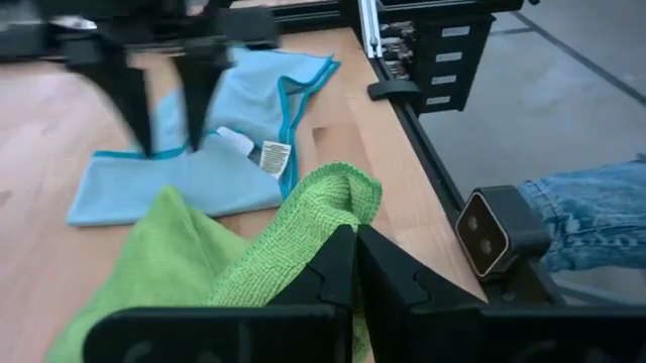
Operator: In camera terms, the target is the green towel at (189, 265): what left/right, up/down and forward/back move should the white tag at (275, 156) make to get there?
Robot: Left: 5.2 cm / down: 8.1 cm / back: 5.7 cm
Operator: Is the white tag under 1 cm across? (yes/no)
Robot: No
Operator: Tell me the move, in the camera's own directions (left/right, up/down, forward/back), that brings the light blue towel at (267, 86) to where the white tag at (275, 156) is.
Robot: Right: 2.4 cm / down: 9.3 cm / back: 10.2 cm
